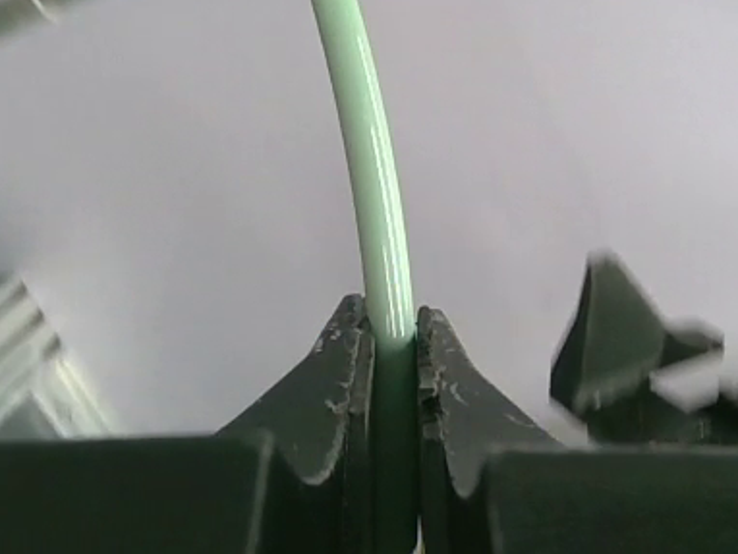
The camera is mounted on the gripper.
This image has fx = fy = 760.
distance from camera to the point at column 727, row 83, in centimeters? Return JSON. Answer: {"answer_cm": 52.5}
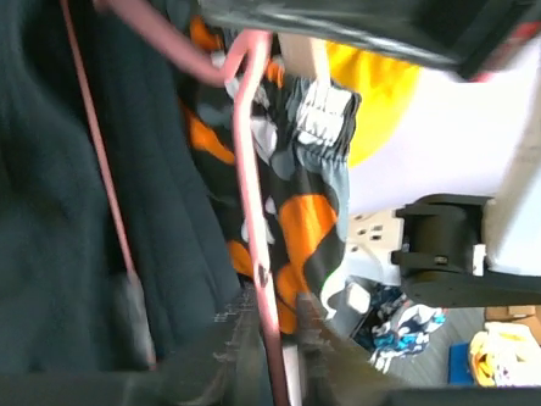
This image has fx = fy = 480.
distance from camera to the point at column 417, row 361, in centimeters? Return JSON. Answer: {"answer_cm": 259.8}
